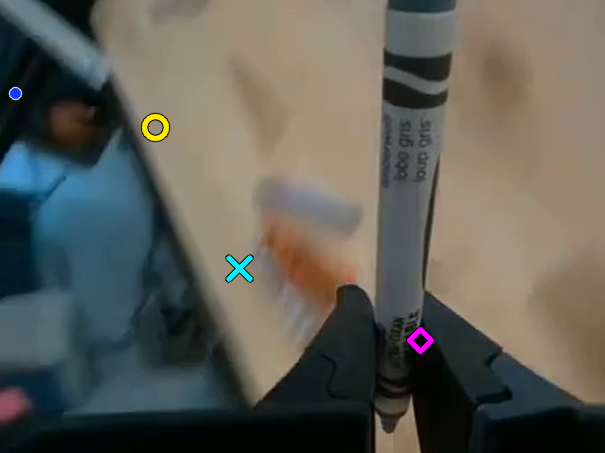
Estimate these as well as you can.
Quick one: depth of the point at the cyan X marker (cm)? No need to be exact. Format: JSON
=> {"result_cm": 35}
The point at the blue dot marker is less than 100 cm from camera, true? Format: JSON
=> {"result": true}
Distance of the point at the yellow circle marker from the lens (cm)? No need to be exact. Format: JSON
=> {"result_cm": 45}
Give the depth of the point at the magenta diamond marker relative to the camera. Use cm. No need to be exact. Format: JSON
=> {"result_cm": 8}
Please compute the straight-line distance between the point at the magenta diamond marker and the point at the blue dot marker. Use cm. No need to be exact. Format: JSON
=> {"result_cm": 68}
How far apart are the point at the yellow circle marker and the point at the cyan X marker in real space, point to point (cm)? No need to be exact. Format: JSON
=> {"result_cm": 18}
